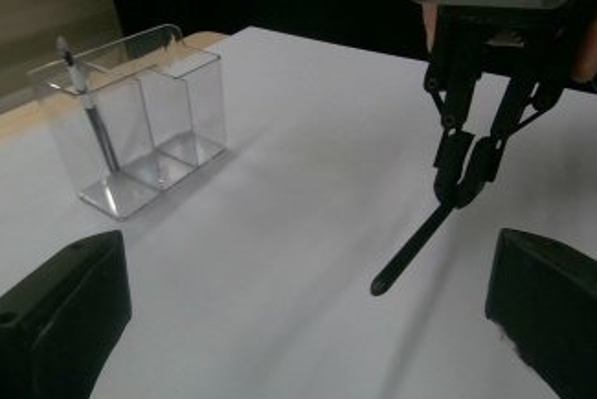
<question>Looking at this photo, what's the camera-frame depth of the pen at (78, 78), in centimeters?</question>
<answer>21.8</answer>
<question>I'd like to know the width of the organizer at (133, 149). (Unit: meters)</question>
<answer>0.134</answer>
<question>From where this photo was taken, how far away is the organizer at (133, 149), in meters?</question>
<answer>0.277</answer>
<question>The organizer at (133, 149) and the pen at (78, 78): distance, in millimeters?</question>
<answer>67</answer>
